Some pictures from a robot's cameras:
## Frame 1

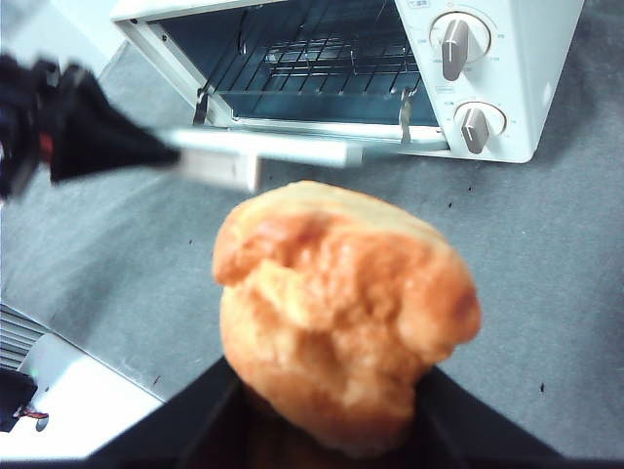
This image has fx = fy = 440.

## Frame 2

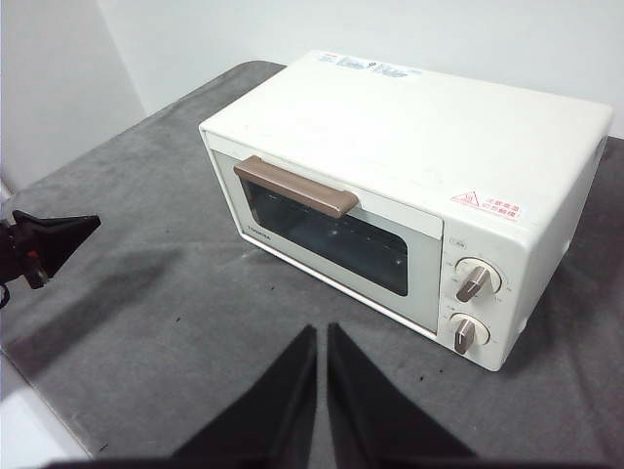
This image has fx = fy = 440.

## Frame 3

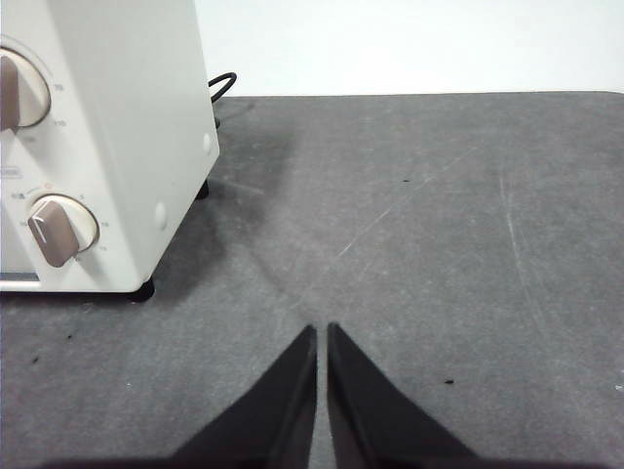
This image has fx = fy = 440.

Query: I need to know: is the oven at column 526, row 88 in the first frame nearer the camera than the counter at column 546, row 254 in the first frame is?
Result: yes
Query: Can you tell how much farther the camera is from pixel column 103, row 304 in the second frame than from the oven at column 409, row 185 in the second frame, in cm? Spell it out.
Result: twenty-three centimetres
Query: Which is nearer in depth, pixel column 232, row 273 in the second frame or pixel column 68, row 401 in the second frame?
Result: pixel column 68, row 401 in the second frame
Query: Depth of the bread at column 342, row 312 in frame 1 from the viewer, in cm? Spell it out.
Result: eight centimetres
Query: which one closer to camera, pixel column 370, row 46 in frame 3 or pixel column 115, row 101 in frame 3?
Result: pixel column 115, row 101 in frame 3
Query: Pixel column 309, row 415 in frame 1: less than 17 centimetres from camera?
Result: yes
